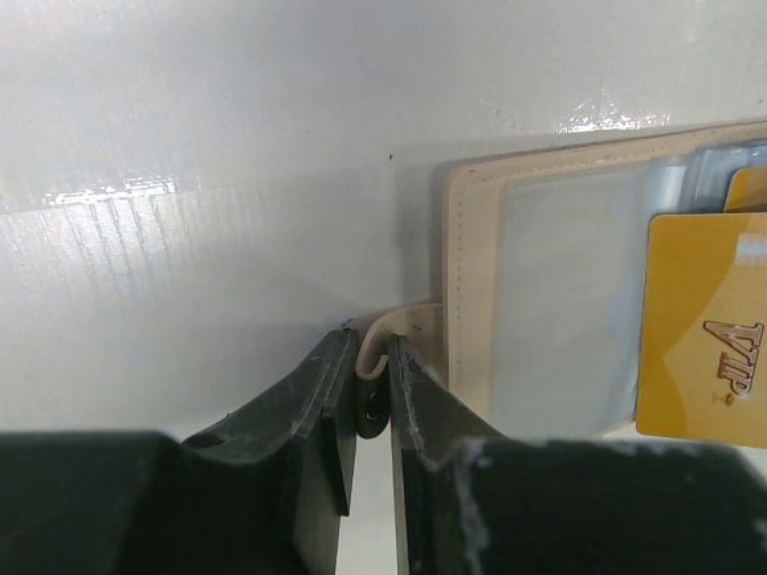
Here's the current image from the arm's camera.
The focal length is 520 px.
Which side would I find the gold card near (722, 371) on relative to my fingers, left or right? Answer: right
